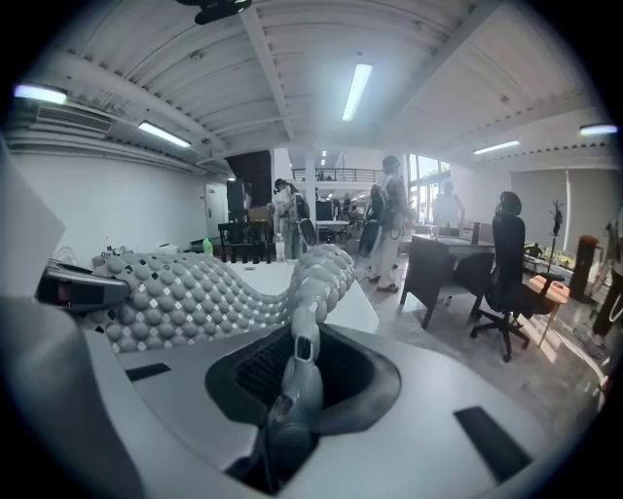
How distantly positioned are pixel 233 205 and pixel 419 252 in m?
3.97

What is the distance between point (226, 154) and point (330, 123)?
256.8 cm

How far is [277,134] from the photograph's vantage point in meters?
2.79

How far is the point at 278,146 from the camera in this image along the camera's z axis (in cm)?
295.0

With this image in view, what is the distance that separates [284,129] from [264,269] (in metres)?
3.22

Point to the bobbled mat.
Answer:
(194, 292)

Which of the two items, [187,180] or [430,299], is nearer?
[430,299]

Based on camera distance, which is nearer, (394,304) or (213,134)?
(394,304)

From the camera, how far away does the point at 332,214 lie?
11.554 ft

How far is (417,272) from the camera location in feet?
3.90

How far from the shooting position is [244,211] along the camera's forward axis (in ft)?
11.44

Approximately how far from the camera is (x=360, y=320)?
0.48 m

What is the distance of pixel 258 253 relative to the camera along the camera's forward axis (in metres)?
3.22

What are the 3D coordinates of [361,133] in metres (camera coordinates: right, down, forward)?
(1.200, -2.729, 2.698)

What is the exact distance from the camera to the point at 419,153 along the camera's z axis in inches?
110.19

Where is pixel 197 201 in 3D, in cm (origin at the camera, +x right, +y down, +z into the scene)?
(-354.8, -164.5, 388.0)

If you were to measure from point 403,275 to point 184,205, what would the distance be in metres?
5.58
